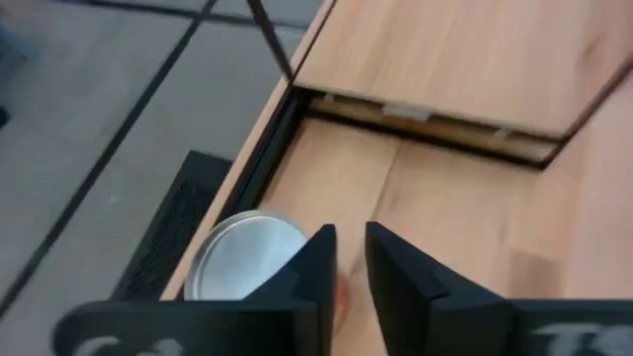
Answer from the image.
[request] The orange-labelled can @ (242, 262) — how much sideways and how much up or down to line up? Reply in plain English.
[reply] 4.8 centimetres left and 3.7 centimetres down in the gripper's own frame.
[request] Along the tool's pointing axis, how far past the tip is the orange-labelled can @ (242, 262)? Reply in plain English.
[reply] Looks like 3.9 centimetres.
